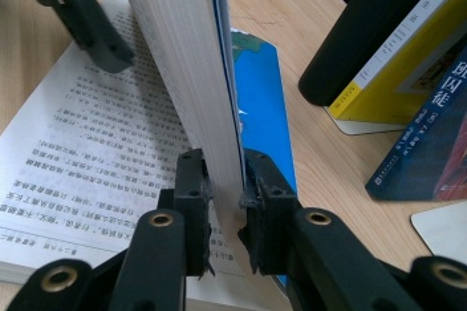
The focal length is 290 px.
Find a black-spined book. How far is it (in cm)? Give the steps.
Position in the image: (374, 37)
Opposite edges: (337, 21), (373, 52)
Apparent size = √((373 - 337)² + (52 - 21)²) = 48 px
Physical size ≈ 4.2 cm
Depth = focal length × physical size / apparent size = 290 × 4.2 / 48 = 25.4 cm
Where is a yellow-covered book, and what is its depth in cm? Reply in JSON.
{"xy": [406, 85], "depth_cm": 26.6}
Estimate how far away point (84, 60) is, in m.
0.211
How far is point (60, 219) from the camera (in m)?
0.121
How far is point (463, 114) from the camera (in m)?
0.196
